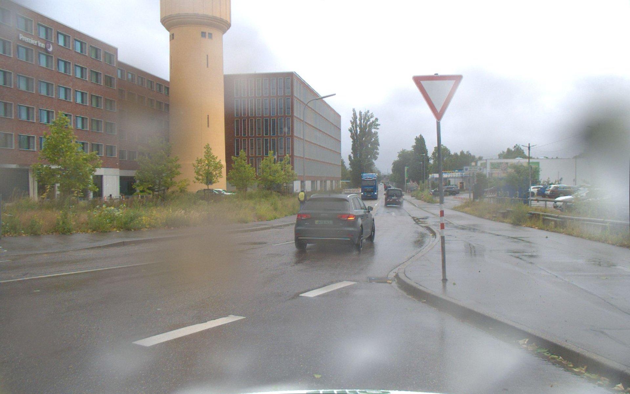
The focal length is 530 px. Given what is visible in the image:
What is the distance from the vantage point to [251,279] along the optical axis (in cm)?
882

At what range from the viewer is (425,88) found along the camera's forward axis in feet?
28.5

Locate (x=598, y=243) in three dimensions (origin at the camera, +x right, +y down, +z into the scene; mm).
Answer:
(6963, 1185, 13254)

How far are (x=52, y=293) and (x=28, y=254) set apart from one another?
387 inches

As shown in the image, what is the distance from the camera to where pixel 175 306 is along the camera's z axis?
22.4 ft

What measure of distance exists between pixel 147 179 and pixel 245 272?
101ft

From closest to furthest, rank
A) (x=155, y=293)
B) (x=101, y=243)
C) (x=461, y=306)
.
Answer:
(x=461, y=306), (x=155, y=293), (x=101, y=243)

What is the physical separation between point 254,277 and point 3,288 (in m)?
10.3

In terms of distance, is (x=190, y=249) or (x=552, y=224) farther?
(x=552, y=224)

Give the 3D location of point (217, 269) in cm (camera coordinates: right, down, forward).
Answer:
(-194, 135, 1001)

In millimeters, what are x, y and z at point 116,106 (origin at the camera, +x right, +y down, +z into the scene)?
(-28596, -11662, 74288)

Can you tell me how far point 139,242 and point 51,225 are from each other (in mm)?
3139

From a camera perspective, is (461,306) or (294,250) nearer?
(461,306)

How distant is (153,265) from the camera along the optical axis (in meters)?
10.7

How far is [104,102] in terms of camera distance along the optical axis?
71.5 metres

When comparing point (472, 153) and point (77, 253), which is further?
point (77, 253)

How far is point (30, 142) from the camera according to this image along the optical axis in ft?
190

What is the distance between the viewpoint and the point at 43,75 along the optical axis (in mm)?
59806

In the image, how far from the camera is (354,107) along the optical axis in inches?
345

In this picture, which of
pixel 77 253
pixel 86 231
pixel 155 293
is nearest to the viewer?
pixel 155 293

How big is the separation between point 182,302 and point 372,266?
4623 millimetres

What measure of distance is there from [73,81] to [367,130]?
2527 inches

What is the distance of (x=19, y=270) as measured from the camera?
33.1 feet
